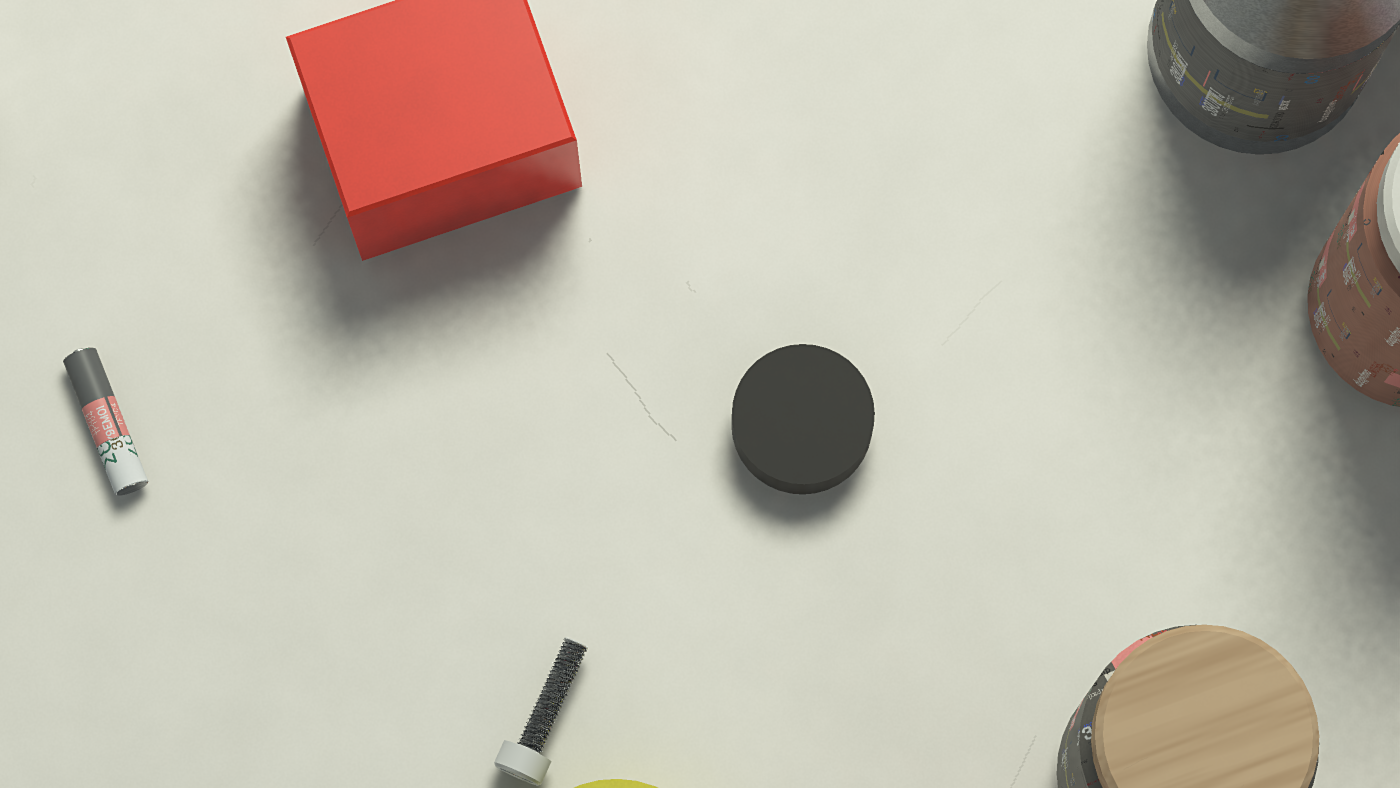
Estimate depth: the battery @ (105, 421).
121 centimetres.
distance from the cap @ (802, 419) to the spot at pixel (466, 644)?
12 centimetres.
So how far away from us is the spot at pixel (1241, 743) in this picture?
110 centimetres.
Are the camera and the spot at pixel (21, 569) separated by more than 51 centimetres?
Yep.
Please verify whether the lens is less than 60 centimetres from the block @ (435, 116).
Nope.
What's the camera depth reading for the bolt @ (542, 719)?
119 centimetres.
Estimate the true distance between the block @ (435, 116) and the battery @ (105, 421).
14 centimetres.
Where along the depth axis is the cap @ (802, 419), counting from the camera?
120 centimetres.
